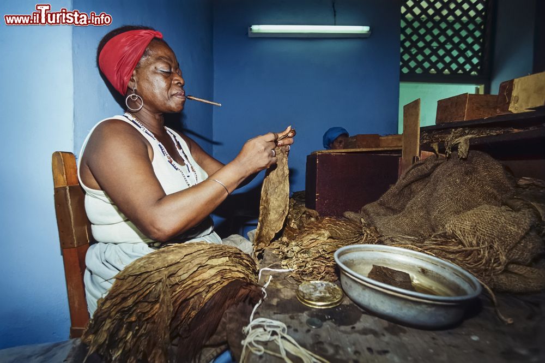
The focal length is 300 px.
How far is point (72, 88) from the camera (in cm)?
102.0
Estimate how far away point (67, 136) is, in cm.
102.6
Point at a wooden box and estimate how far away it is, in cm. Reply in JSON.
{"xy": [347, 180], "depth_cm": 150.5}
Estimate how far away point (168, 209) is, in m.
0.895
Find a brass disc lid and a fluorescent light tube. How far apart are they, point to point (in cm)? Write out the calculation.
Brass disc lid: pixel (319, 294), depth ≈ 78.0 cm
Fluorescent light tube: pixel (309, 30), depth ≈ 238.8 cm
Gap across the image ≈ 152.5 cm
Depth gap = 238.8 − 78.0 = 160.8 cm
Distance = √(gap across the image² + depth gap²) = √(152.5² + 160.8²) = 221.6 cm
